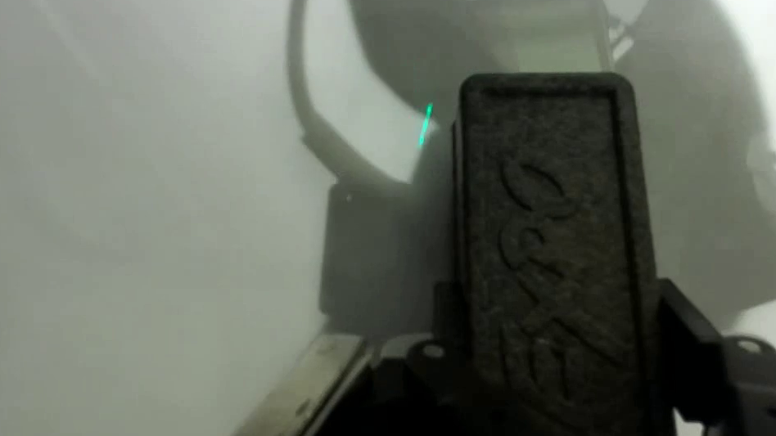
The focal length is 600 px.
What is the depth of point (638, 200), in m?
0.16
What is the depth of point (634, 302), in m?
0.15
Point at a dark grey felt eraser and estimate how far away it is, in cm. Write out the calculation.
Location: (556, 269)
Edges: (458, 270), (652, 250)
Size in pixels = √((652 − 458)² + (270 − 250)²) = 195 px
Actual size ≈ 4.9 cm
Distance = focal length × actual size ÷ size in pixels = 600 × 4.9 ÷ 195 = 15.1 cm
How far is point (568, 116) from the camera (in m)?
0.17
